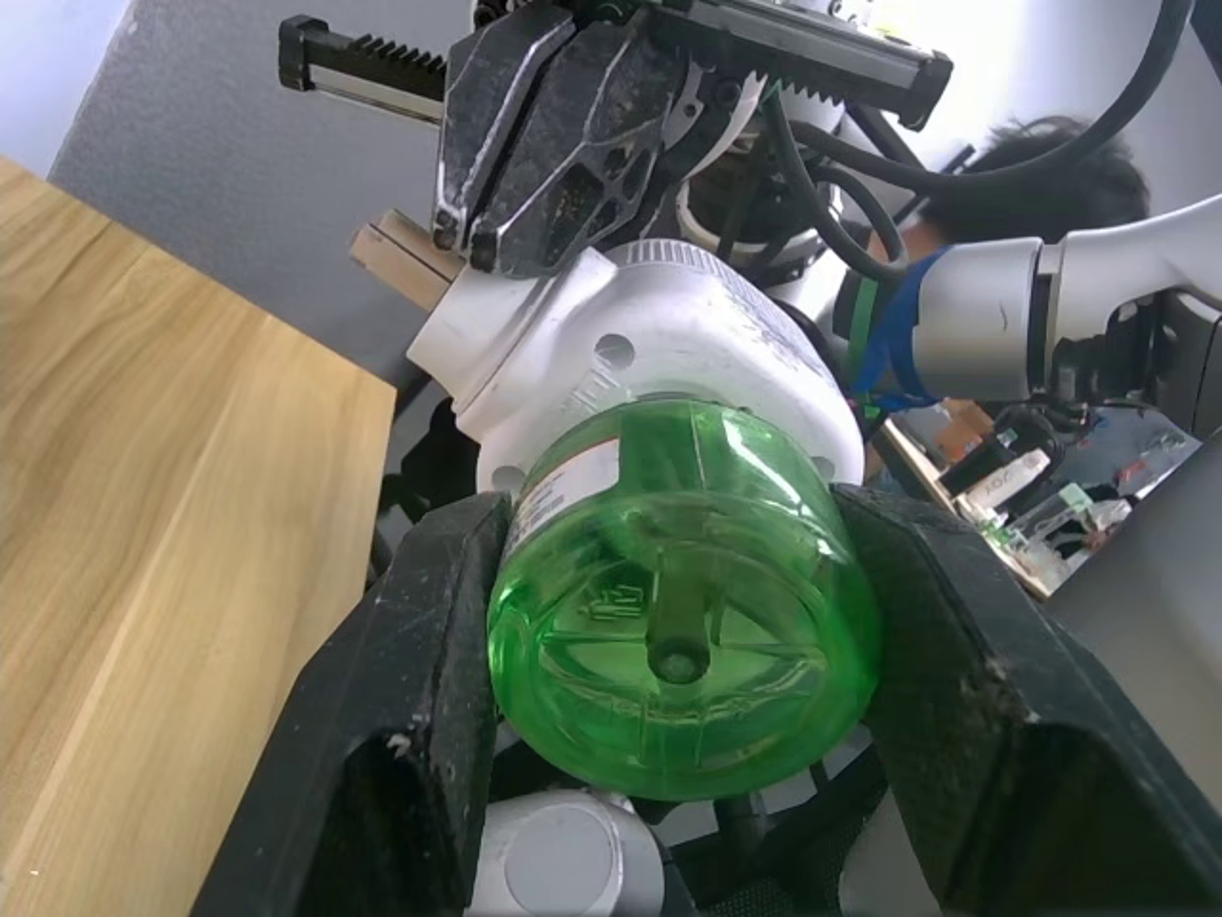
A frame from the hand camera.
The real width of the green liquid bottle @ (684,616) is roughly 4 cm.
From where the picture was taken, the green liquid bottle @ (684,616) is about 8 cm away.
